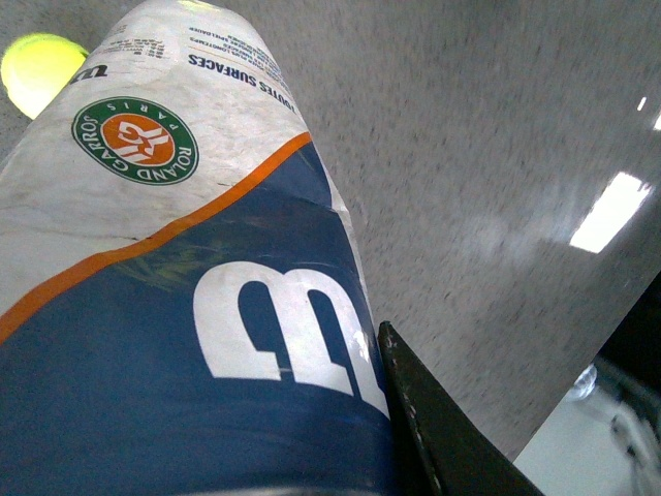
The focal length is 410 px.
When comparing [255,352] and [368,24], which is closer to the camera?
[255,352]

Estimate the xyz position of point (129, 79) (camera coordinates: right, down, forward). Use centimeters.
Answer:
(-5.1, -4.4, 10.4)

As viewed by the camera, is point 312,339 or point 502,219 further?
point 502,219

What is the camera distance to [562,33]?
0.306 meters

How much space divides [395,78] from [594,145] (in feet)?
0.530

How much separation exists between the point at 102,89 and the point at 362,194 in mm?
244

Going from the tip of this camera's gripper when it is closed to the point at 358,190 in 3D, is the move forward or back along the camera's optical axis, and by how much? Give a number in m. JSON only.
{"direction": "forward", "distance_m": 0.227}

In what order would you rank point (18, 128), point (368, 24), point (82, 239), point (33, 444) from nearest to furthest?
point (33, 444) → point (82, 239) → point (368, 24) → point (18, 128)

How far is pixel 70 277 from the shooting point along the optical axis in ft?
0.213

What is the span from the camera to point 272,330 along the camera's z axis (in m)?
0.069

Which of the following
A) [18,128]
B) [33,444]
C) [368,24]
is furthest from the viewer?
[18,128]

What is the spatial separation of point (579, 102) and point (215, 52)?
11.66 inches

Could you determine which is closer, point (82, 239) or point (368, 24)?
point (82, 239)

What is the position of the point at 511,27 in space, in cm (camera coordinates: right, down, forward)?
(13.7, -17.0, 30.7)

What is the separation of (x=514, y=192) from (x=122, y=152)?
11.88 inches

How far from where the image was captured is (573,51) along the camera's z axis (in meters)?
0.307

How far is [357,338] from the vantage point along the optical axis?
0.261 feet

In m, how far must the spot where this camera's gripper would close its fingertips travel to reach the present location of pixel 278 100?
0.079

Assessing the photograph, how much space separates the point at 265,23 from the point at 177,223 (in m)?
0.296

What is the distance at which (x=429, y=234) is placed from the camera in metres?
0.329

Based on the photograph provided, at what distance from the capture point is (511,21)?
0.307 m

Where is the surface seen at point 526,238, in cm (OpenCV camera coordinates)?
(15.5, -1.2, 32.4)

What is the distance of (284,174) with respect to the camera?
0.349 ft

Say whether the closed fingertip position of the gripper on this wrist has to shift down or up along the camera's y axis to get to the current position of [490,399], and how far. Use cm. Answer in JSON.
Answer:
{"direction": "down", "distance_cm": 10.0}

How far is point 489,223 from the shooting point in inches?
12.79

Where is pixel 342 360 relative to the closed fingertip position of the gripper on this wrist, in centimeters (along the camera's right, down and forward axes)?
(-0.7, -0.2, -2.8)

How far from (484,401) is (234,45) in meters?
0.324
